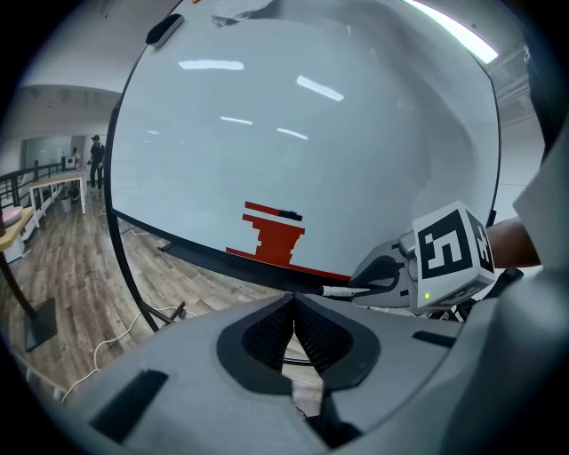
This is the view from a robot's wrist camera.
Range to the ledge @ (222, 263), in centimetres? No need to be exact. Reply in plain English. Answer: The depth at the ledge @ (222, 263) is 23 centimeters.
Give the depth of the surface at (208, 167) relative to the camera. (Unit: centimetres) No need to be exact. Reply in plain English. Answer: Looking through the camera, the surface at (208, 167) is about 19 centimeters away.
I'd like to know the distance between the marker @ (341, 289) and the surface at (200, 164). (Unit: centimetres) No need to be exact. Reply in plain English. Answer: In the real scene, the marker @ (341, 289) and the surface at (200, 164) are separated by 31 centimeters, point to point.
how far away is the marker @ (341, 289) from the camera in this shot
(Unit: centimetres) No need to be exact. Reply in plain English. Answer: The z-distance from the camera to the marker @ (341, 289) is 20 centimeters.
